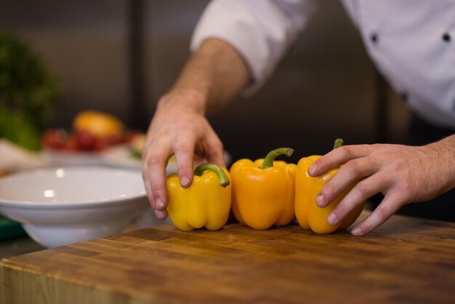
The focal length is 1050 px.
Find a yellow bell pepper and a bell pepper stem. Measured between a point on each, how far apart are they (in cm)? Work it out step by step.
Yellow bell pepper: at (309, 196), depth ~ 121.6 cm
Bell pepper stem: at (215, 169), depth ~ 122.6 cm
Difference across the image ~ 11.4 cm
Depth difference = 122.6 - 121.6 = 1.0 cm
Straight-line distance = sqrt(difference across the image**2 + depth difference**2) = sqrt(11.4**2 + 1.0**2) = 11.4 cm
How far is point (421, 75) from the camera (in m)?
1.535
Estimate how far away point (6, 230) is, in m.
1.325
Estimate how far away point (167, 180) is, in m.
1.249
